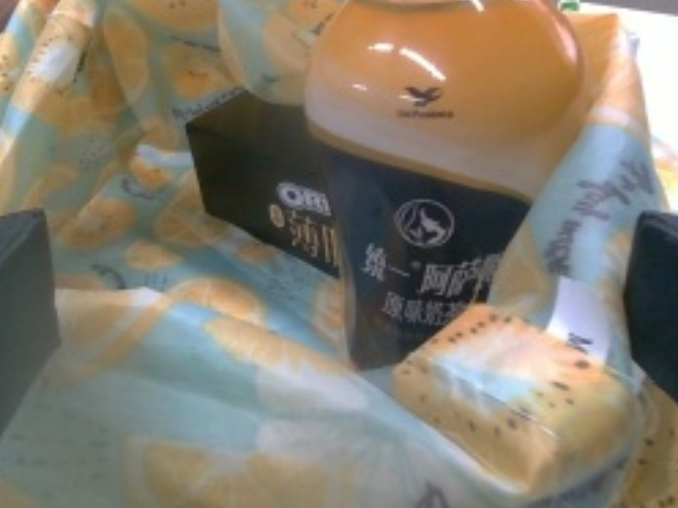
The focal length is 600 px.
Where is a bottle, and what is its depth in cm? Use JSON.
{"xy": [449, 99], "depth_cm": 10.7}
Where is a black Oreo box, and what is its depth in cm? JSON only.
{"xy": [250, 143], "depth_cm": 24.8}
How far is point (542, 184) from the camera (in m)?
0.115
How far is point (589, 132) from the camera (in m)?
0.113
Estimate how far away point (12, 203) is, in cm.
18.9
